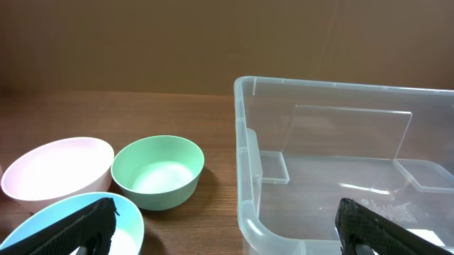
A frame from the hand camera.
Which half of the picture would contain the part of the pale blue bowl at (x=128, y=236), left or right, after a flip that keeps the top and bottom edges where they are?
Right.
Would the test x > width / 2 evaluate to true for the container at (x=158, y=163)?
No.
